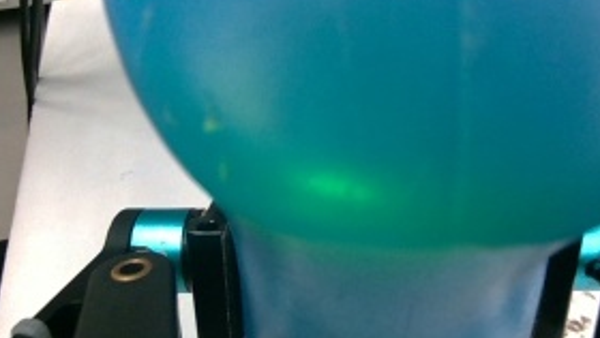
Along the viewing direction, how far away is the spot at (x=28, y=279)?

0.232 meters.

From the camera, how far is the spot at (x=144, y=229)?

0.083 meters.

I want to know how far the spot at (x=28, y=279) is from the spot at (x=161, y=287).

0.205 meters.

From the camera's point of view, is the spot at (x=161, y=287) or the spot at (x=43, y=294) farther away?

The spot at (x=43, y=294).

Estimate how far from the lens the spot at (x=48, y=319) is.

0.068 meters.

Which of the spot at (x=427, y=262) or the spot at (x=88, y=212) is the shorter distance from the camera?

The spot at (x=427, y=262).

